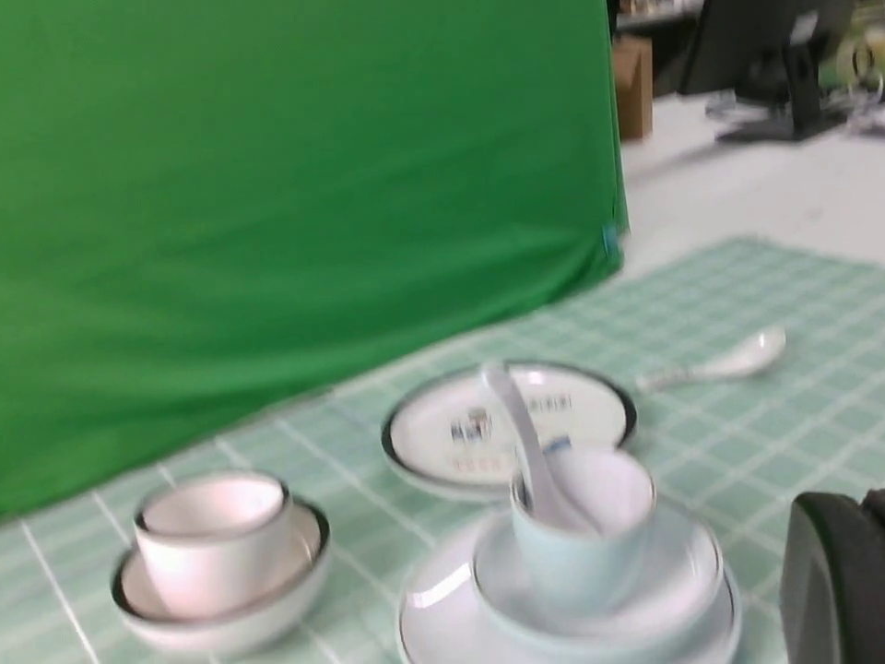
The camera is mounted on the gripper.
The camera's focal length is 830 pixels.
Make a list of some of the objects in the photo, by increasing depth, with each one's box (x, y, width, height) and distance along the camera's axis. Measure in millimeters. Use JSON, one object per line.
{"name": "white cup", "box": [135, 471, 158, 148], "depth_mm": 405}
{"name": "white cup", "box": [511, 448, 146, 167], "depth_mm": 407}
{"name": "white bowl", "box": [112, 499, 218, 158], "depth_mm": 426}
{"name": "white spoon", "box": [481, 362, 117, 170], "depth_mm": 434}
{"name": "white plate with black rim", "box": [396, 512, 348, 152], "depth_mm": 447}
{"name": "white bowl", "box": [471, 498, 254, 164], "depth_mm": 456}
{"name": "white plate with black rim", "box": [382, 362, 254, 140], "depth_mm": 628}
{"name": "white spoon", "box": [636, 326, 150, 65], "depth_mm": 699}
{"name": "black monitor", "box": [678, 0, 177, 142], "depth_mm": 1523}
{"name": "cardboard box", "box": [612, 36, 42, 105], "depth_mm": 1557}

